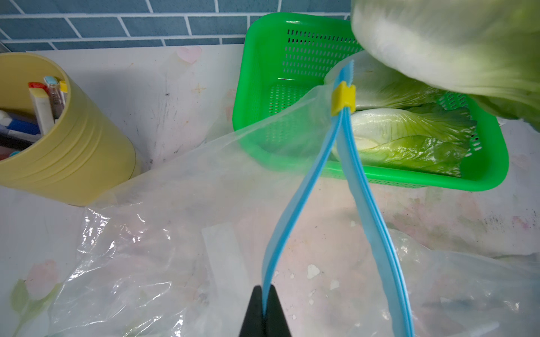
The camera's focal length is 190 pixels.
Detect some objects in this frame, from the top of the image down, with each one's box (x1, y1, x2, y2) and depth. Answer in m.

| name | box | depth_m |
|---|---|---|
| green plastic basket | [233, 13, 509, 191] | 0.352 |
| yellow cup | [0, 53, 141, 206] | 0.190 |
| pen | [44, 76, 64, 119] | 0.185 |
| pen | [59, 80, 68, 108] | 0.190 |
| pen | [29, 88, 54, 136] | 0.182 |
| green cabbage | [351, 104, 476, 177] | 0.246 |

